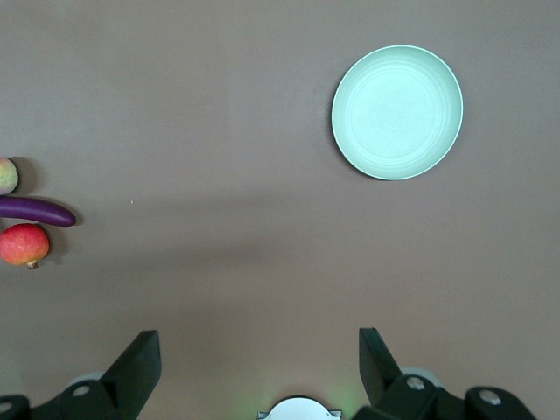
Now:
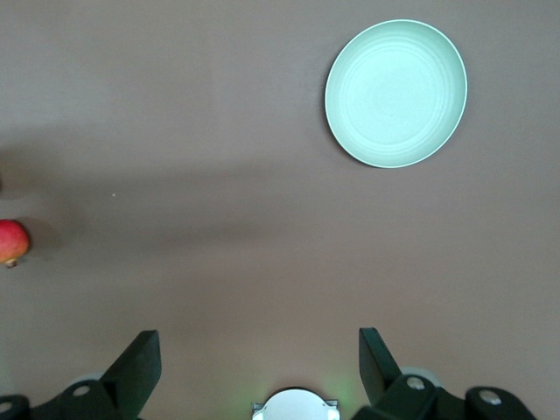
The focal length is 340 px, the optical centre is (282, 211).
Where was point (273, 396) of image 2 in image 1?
[277, 405]
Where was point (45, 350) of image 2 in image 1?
[55, 353]
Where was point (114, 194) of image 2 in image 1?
[132, 201]
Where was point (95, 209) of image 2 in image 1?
[113, 215]
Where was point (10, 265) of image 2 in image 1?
[30, 267]
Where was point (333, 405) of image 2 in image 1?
[337, 416]
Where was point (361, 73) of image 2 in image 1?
[365, 92]
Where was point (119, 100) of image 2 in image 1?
[141, 114]
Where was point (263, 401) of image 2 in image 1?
[268, 409]
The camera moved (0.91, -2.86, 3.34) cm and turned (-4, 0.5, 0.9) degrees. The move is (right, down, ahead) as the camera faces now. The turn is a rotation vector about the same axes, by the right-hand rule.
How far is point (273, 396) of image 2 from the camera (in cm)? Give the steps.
Match in image 1: (277, 405)
Lens distortion: small
Corrected for the turn = (277, 405) rotated by (4, -0.5, -0.9) degrees = (277, 375)
Parallax in y = 375 - 396 = -21 px
Pixels from centre = 375 - 211 = 164 px
Depth = (focal length · move down - pixels from centre · move ahead) / parallax = (340 · (-2.86) - 164 · 3.34) / (-21) = (-972.4 - 547.76) / (-21) = -1520.16 / (-21) = 72.4 cm
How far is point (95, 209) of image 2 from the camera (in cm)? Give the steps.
Match in image 1: (113, 215)
Lens distortion: small
Corrected for the turn = (113, 215) rotated by (4, -0.5, -0.9) degrees = (109, 194)
Parallax in y = 194 - 209 = -15 px
Pixels from centre = 194 - 211 = -17 px
Depth = (focal length · move down - pixels from centre · move ahead) / parallax = (340 · (-2.86) - (-17) · 3.34) / (-15) = (-972.4 - (-56.78)) / (-15) = -915.62 / (-15) = 61.0 cm
